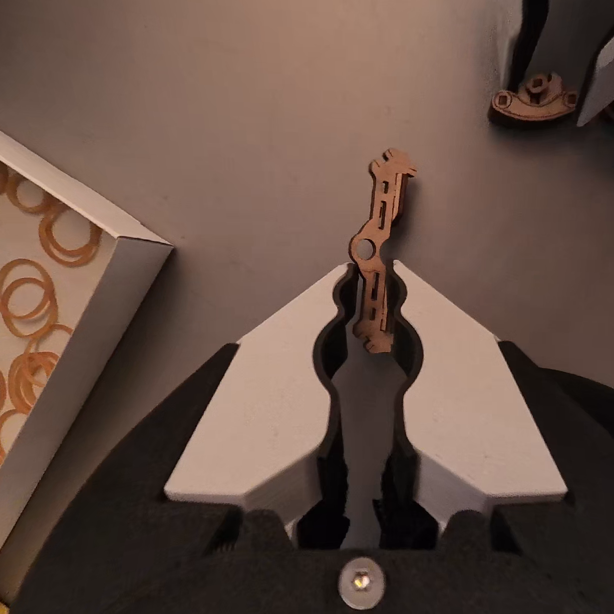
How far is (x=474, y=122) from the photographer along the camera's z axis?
149 millimetres

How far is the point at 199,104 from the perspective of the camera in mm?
184

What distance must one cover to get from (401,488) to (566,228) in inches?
4.90

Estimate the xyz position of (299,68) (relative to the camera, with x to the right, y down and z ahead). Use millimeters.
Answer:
(0, -100, 170)

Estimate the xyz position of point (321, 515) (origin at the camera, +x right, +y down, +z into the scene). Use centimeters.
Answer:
(0.9, 8.8, 17.4)

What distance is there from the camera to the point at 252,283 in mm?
180

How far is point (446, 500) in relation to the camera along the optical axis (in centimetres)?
6.6

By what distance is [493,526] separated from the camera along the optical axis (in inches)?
2.29

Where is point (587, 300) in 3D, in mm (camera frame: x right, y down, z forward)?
(110, -3, 139)

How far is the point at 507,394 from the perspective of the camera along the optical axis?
0.08m

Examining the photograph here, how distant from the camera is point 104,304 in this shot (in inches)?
6.77

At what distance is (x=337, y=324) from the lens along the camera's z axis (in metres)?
0.10

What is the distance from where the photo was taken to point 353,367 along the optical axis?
0.17m
